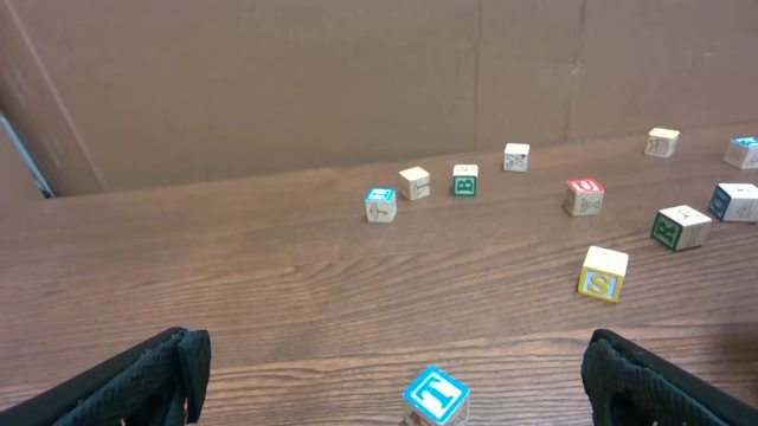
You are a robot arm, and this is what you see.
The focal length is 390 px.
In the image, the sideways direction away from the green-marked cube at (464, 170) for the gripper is left.
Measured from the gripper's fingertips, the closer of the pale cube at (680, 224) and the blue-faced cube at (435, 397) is the blue-faced cube.
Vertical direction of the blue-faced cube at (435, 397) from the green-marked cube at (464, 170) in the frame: down
